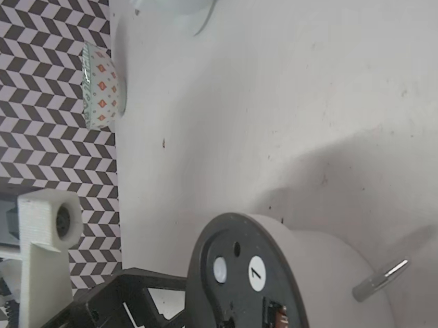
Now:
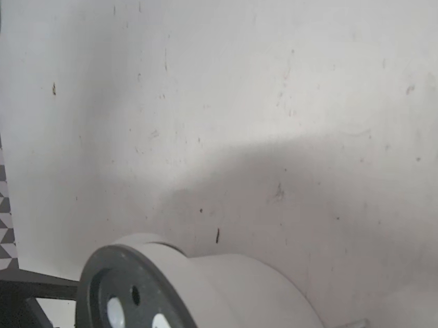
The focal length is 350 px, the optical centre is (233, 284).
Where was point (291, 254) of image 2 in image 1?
[334, 223]
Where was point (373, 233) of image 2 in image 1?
[387, 193]
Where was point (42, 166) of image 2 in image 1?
[149, 204]
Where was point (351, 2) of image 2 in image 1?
[366, 48]
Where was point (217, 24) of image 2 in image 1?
[282, 76]
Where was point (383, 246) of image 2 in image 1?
[394, 200]
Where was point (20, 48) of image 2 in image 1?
[139, 119]
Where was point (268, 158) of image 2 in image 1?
[317, 158]
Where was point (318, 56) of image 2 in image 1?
[347, 84]
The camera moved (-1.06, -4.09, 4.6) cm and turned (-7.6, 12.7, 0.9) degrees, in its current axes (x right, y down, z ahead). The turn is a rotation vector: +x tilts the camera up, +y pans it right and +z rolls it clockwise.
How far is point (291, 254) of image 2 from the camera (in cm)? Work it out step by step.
In image 1: (334, 223)
Lens distortion: small
Corrected for the turn = (334, 223) rotated by (7.6, -12.7, -0.9) degrees = (254, 176)
Disparity in y = 176 − 254 = -78 px
Pixels from centre = 176 − 284 = -108 px
Depth = (focal length × move down − pixels from centre × move ahead) ÷ disparity = (350 × (-4.09) − (-108) × 4.6) ÷ (-78) = (-1431.5 − (-496.8)) ÷ (-78) = -934.7 ÷ (-78) = 12.0 cm
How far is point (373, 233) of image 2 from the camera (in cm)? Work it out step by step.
In image 1: (387, 193)
Lens distortion: small, but non-square pixels can throw off triangulation
Depth by eye ≈ 10.0 cm
